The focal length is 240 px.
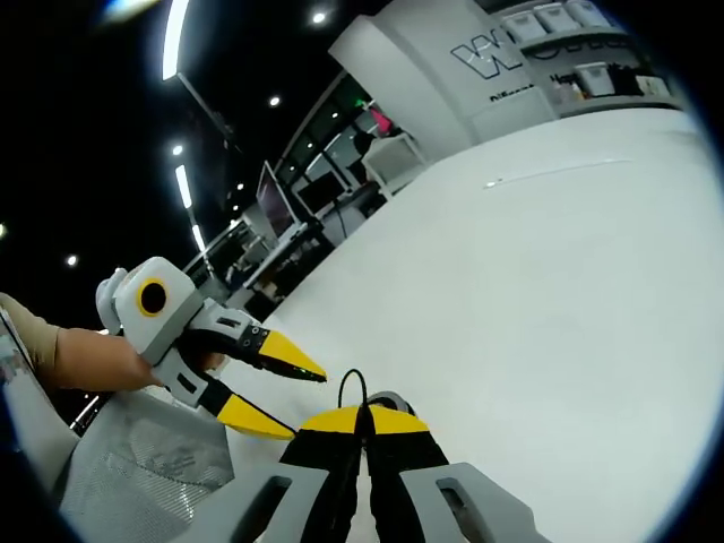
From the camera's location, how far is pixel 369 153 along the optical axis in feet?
5.349

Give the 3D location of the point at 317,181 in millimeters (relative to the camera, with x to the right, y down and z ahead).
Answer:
(-516, -1129, 2374)

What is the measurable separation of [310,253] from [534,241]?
2.539 m

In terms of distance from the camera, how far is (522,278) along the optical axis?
0.563 ft

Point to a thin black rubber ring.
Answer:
(348,385)

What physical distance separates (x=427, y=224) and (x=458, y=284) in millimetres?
216

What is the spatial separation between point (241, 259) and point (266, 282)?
51.2cm

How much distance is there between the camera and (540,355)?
0.114m

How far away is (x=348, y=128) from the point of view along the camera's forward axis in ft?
9.836

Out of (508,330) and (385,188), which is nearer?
(508,330)

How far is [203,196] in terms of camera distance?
9.857 feet

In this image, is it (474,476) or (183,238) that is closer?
(474,476)

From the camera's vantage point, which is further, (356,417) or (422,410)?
(422,410)

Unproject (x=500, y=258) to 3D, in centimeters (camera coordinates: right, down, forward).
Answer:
(13.4, -2.8, 21.0)

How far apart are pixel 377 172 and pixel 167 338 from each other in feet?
6.031

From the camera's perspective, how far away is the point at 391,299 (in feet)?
0.925

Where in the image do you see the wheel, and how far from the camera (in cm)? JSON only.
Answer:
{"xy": [393, 403], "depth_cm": 13.6}

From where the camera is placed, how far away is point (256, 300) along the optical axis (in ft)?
10.366

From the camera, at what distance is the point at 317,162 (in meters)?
3.582
